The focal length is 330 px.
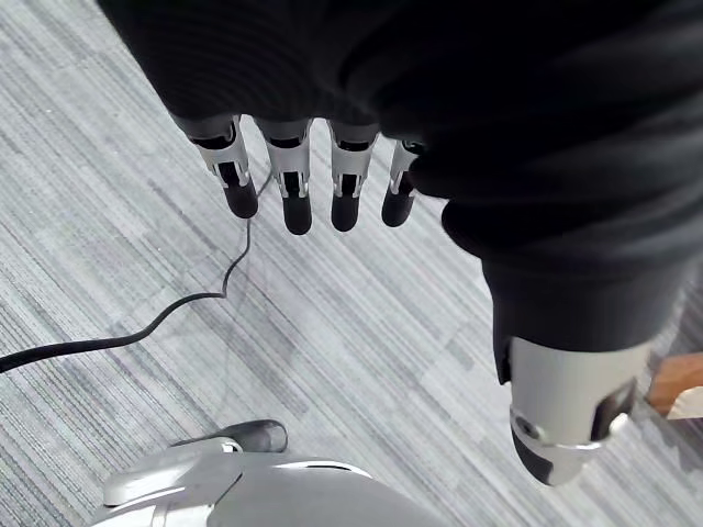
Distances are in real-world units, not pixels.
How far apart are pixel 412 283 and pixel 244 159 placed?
0.61 metres

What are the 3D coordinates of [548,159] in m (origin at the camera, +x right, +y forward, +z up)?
(0.027, 0.048, 0.016)

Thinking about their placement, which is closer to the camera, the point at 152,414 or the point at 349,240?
the point at 152,414

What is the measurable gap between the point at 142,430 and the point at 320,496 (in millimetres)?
464

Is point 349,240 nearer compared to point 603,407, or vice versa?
point 603,407

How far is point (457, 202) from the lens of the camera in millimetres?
68

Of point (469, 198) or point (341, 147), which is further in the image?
point (341, 147)

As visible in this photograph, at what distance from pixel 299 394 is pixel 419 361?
0.24 meters

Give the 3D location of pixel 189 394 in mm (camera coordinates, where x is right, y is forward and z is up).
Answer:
(-286, 555, -201)

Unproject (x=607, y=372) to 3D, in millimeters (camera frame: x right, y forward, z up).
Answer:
(49, 66, -20)

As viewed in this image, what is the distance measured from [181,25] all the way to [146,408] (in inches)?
24.58

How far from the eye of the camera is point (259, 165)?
71.2 centimetres

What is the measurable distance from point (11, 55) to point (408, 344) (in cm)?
98.5

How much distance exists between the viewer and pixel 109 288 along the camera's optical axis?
22.48 inches

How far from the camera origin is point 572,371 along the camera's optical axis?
0.07 m

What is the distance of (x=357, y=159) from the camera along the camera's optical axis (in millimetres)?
151

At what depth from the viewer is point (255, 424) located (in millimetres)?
566

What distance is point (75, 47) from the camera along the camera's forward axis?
0.68m

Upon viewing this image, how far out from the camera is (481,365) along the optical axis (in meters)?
0.71

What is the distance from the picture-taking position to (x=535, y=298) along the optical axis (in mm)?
64

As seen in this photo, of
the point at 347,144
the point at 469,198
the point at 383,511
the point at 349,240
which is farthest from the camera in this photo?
the point at 349,240

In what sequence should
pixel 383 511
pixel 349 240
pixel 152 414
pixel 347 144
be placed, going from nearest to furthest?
pixel 347 144 < pixel 383 511 < pixel 152 414 < pixel 349 240
